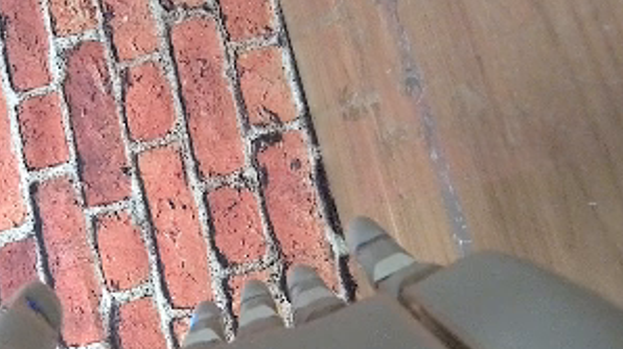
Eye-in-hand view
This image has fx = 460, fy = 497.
pixel x=613, y=264 depth from viewpoint	17.7 cm
pixel x=617, y=49 depth from viewpoint	15.8 cm
pixel x=226, y=32 depth from viewpoint	55.4 cm
pixel x=588, y=3 depth from viewpoint	16.3 cm
